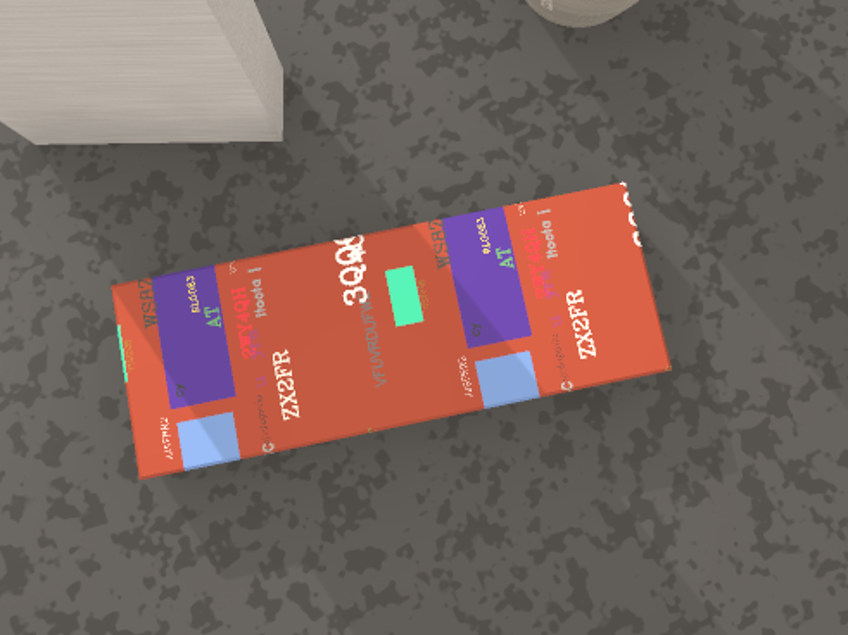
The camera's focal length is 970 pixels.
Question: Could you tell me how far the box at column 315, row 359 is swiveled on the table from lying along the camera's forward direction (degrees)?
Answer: 80°

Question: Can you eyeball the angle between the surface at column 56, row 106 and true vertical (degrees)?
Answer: 0°

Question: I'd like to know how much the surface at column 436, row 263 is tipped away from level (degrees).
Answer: 0°

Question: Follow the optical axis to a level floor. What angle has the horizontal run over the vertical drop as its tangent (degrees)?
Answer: 5°

